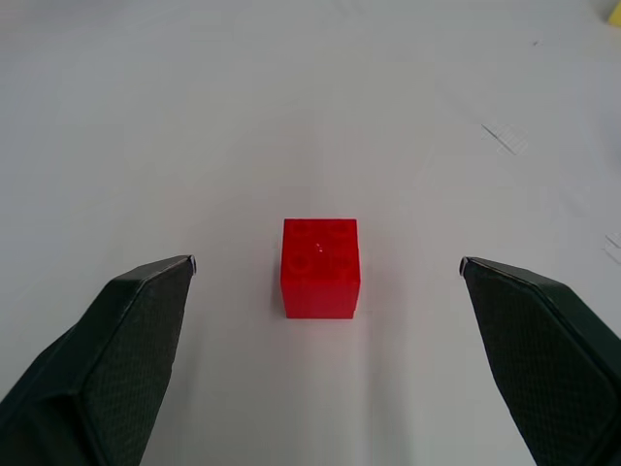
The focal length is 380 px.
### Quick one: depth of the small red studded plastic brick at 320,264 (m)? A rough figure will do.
Roughly 0.14 m from the viewpoint.

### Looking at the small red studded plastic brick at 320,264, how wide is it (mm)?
About 29 mm across.

